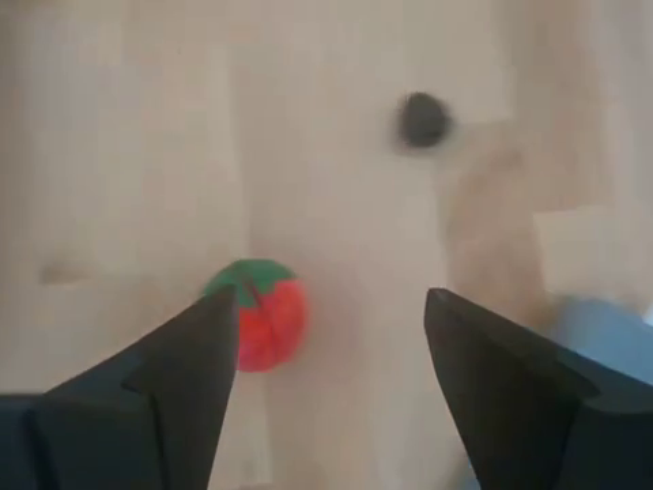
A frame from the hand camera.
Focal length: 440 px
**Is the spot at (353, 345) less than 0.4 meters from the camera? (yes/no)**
Yes

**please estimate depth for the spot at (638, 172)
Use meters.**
0.24 meters

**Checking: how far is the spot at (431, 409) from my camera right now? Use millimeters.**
207 millimeters

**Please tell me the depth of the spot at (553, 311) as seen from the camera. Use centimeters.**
22 centimeters

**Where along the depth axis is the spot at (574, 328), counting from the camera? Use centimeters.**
20 centimeters

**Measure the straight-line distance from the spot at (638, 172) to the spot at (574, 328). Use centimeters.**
10 centimeters

